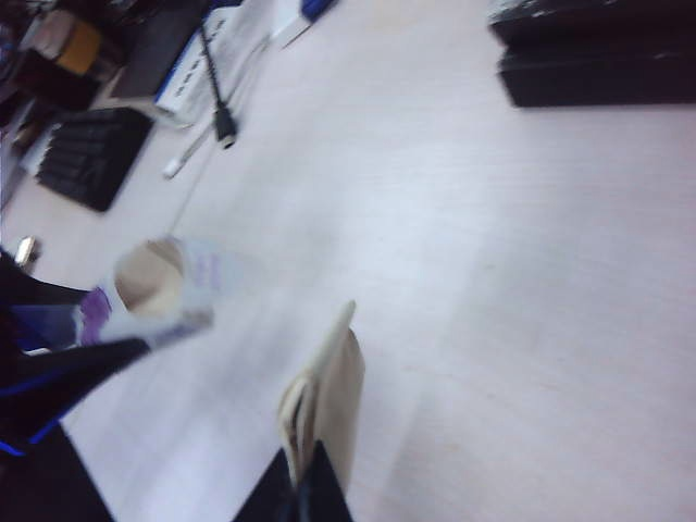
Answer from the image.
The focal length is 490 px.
1. Say which is more distant from the camera: point [560, 336] or point [129, 315].
Point [129, 315]
2. Please tell me the depth of point [589, 430] as seen from the camera.
6.9 inches
3. Depth of point [302, 270] from the viewer?
12.6 inches
4. Of the two, point [144, 125] and point [415, 111], which is closest to the camera?
Point [415, 111]
5. What is the distance between the camera and point [207, 145]?
19.8 inches
